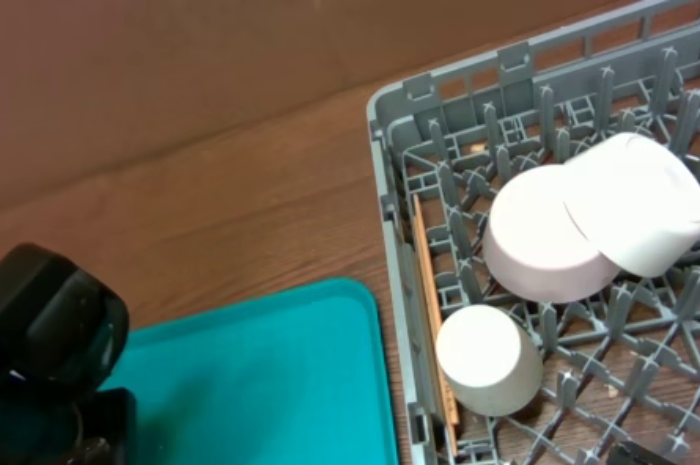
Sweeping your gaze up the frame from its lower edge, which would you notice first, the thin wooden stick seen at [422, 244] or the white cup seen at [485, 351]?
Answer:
The white cup
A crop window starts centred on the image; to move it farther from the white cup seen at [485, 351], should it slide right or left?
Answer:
Left
